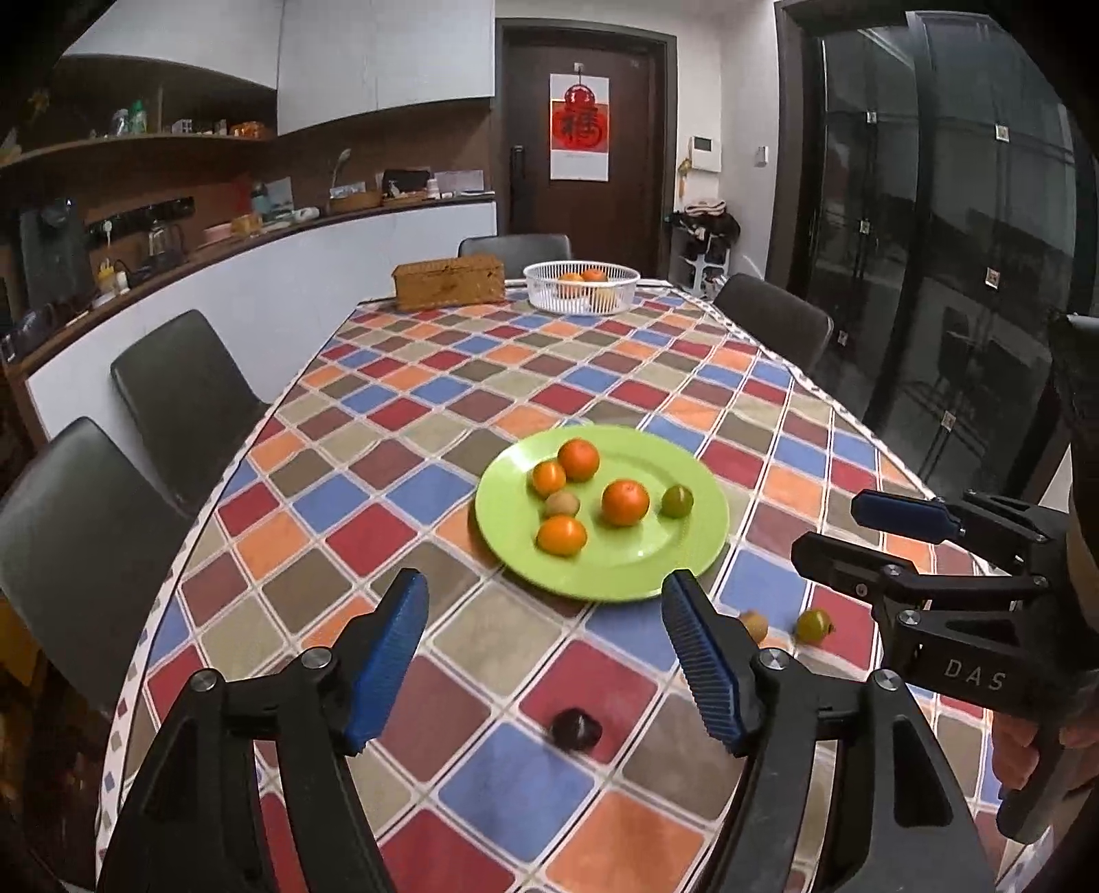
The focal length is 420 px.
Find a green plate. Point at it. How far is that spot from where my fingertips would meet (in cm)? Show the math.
Where the fingertips would meet: pixel (544, 577), depth ≈ 13.1 cm
Green plate: pixel (624, 562), depth ≈ 32.3 cm
Forward = object depth - fingertip depth = 32.3 - 13.1 = 19.2 cm
Right of the fingertips ≈ 6.2 cm
Down from the fingertips ≈ 4.1 cm
Straight-line distance = √(forward² + right² + down²) = √(19.2² + 6.2² + 4.1²) = 20.6 cm
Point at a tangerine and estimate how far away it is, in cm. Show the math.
Position in the image: (624, 497)
Opposite edges: (602, 502), (649, 502)
Size in pixels = 649 - 602 = 47 px
Physical size ≈ 4.0 cm
Distance from the camera = focal length · physical size / size in pixels = 420 · 4.0 / 47 = 35.7 cm
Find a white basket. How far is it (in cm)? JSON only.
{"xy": [555, 296], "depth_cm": 83.3}
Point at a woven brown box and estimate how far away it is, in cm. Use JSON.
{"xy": [455, 280], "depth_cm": 87.4}
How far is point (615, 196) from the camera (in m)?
2.06
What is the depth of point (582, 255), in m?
2.27
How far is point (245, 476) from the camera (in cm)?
41.8
